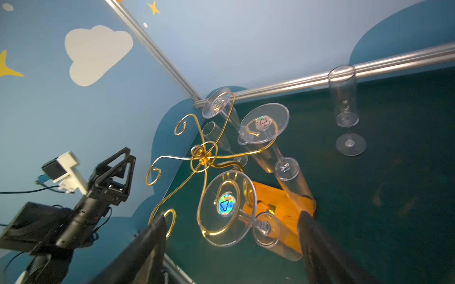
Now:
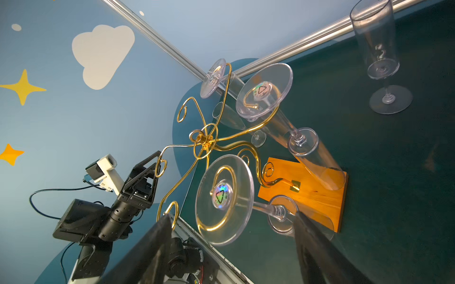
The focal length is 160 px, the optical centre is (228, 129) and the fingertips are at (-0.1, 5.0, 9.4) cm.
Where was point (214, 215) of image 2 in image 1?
[217, 221]
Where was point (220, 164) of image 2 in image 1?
[225, 178]
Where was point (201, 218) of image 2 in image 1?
[204, 224]
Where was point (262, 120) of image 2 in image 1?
[260, 147]
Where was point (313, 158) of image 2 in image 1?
[292, 184]
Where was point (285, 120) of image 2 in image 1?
[275, 148]
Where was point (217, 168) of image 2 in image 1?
[221, 182]
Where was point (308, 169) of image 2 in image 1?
[287, 193]
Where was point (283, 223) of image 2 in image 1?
[266, 237]
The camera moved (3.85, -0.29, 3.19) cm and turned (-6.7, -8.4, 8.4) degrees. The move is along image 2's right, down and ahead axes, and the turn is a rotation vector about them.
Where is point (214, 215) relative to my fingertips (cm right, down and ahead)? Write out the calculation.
Match in image 1: (217, 221)
Lens distortion: small
With the camera's turn undone = (217, 221) rotated by (6.7, 8.4, -8.4) degrees = (252, 197)
Disparity in x = 252 - 214 = 38 px
Pixels from centre = 252 - 228 = 24 px
Depth = (focal length * move right - pixels from centre * move ahead) / disparity = (160 * 3.85 - 24 * 3.19) / 38 = (616 - 76.56) / 38 = 539.44 / 38 = 14.2 cm
Right of the camera: about -1.3 cm
Down from the camera: about 7.2 cm
From the fingertips = (right, down, depth) - fingertips = (-1.3, 7.2, 14.2) - (-0.1, 5.0, 9.4) = (-1.2, 2.2, 4.8) cm
If I closed now, would that point be between the fingertips? no
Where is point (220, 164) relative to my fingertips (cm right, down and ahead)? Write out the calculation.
Match in image 1: (225, 178)
Lens distortion: small
With the camera's turn undone = (225, 178) rotated by (6.7, 8.4, -8.4) degrees = (254, 157)
Disparity in x = 254 - 220 = 34 px
Pixels from centre = 254 - 228 = 26 px
Depth = (focal length * move right - pixels from centre * move ahead) / disparity = (160 * 3.85 - 26 * 3.19) / 34 = (616 - 82.94) / 34 = 533.06 / 34 = 15.7 cm
Right of the camera: about -0.8 cm
Down from the camera: about 3.2 cm
From the fingertips = (right, down, depth) - fingertips = (-0.8, 3.2, 15.7) - (-0.1, 5.0, 9.4) = (-0.7, -1.8, 6.3) cm
If I closed now, would that point be between the fingertips? no
